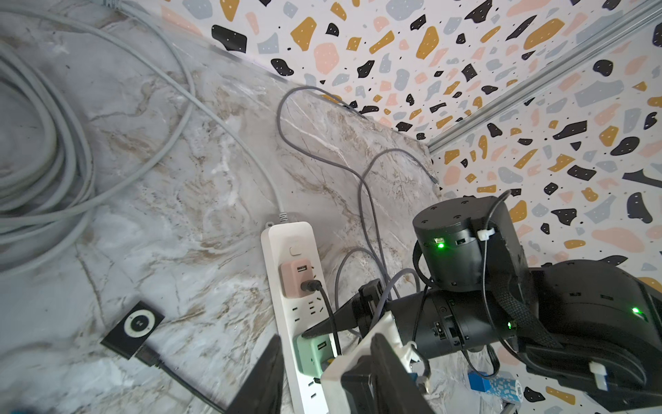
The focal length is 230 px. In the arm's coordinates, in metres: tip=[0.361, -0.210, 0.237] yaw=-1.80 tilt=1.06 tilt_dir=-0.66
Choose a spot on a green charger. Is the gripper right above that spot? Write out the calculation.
Green charger: at (313, 350)
Spot straight below the gripper: (205, 340)
Error right in the picture ≈ 0.096 m
Error up in the picture ≈ -0.010 m
Picture right, in the arm's axes = (cos(yaw), sin(yaw)) = (cos(-1.80), sin(-1.80)) = (-0.227, -0.974)
Picture up, in the arm's axes = (-sin(yaw), cos(yaw)) = (0.974, -0.227)
Move = error right * picture right + error up * picture up = 0.096 * (-0.227, -0.974) + (-0.010) * (0.974, -0.227) = (-0.032, -0.091) m
New position = tip + move = (0.361, -0.210) + (-0.032, -0.091) = (0.329, -0.301) m
Length of the move = sqrt((-0.032)^2 + (-0.091)^2) = 0.096 m
Lined up (within 0.02 m)? 0.096 >= 0.02, so no
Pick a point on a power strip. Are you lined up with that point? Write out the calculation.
Power strip: at (288, 240)
Spot straight below the gripper: (205, 340)
Error right in the picture ≈ 0.073 m
Error up in the picture ≈ 0.113 m
Picture right, in the arm's axes = (cos(yaw), sin(yaw)) = (cos(-1.80), sin(-1.80)) = (-0.227, -0.974)
Picture up, in the arm's axes = (-sin(yaw), cos(yaw)) = (0.974, -0.227)
Move = error right * picture right + error up * picture up = 0.073 * (-0.227, -0.974) + 0.113 * (0.974, -0.227) = (0.093, -0.097) m
New position = tip + move = (0.361, -0.210) + (0.093, -0.097) = (0.454, -0.307) m
Length of the move = sqrt(0.093^2 + (-0.097)^2) = 0.134 m
Lined up (within 0.02 m)? 0.134 >= 0.02, so no
